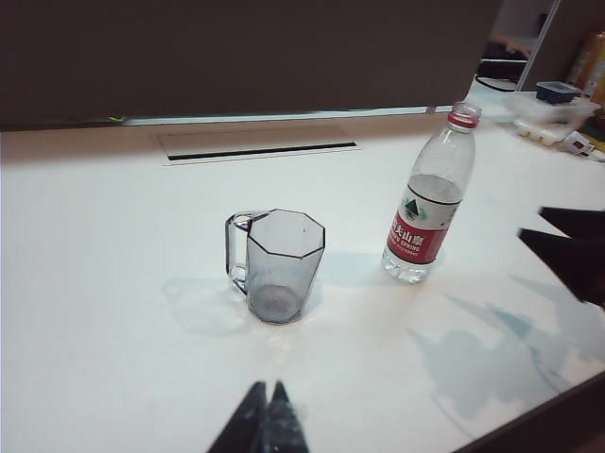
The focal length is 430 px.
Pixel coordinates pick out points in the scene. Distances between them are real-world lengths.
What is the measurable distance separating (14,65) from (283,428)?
793 millimetres

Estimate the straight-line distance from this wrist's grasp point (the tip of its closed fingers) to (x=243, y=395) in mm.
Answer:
323

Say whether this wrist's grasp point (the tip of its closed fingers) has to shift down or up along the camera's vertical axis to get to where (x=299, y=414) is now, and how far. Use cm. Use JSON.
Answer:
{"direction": "down", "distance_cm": 13.0}

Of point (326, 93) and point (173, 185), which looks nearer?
point (173, 185)

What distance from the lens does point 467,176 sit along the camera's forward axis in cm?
47.9

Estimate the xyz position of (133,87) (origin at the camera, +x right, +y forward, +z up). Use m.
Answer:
(-0.313, 0.763, 0.249)

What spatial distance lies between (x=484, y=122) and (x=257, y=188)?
2.429 feet

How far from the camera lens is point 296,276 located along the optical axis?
0.43m

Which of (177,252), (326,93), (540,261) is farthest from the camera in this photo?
(326,93)

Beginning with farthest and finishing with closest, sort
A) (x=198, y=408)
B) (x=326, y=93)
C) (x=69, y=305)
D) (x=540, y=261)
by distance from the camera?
(x=326, y=93) > (x=540, y=261) > (x=69, y=305) > (x=198, y=408)

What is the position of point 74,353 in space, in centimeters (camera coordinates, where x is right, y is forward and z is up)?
(-22.0, 40.2, -11.7)

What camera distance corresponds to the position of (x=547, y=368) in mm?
474

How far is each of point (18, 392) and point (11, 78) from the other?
0.54 m

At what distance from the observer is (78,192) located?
0.61 metres

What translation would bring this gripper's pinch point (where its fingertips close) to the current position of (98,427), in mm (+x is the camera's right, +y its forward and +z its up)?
(-163, 256, -125)

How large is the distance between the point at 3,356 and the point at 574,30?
146.2 cm

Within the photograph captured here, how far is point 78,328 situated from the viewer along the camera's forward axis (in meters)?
0.42

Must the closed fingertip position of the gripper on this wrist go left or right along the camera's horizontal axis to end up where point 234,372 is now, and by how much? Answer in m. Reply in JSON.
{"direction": "left", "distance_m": 0.063}

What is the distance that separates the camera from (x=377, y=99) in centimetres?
101.8

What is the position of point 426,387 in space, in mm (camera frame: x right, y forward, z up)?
(116, 430, -160)

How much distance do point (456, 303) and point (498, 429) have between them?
6.48 inches

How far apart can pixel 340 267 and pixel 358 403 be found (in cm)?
19.4

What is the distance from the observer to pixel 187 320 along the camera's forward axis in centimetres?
45.2

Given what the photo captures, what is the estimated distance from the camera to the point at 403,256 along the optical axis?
0.53 m

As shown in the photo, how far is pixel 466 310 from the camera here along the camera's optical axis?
1.740 ft

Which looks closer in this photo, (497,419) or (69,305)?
(497,419)
